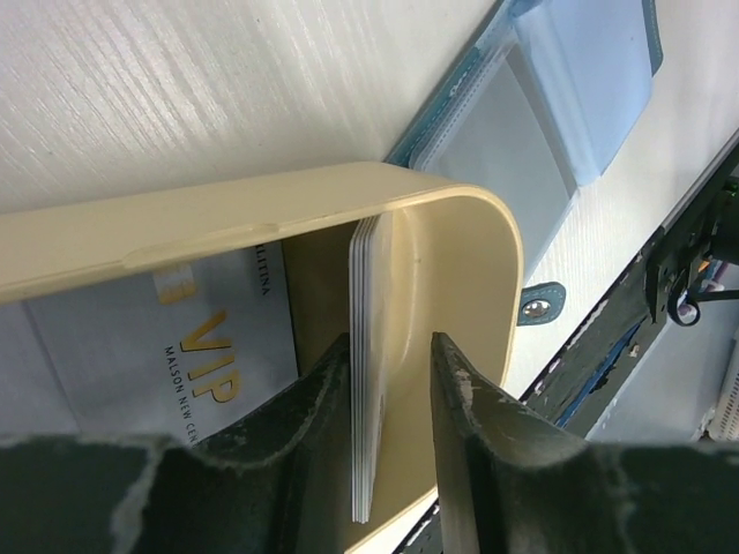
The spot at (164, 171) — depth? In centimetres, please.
11.6
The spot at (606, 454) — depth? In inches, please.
1.2
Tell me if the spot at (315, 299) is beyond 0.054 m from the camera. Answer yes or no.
yes
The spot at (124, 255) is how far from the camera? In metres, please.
0.078
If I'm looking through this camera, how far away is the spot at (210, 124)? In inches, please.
4.7
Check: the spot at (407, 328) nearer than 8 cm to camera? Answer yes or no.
no
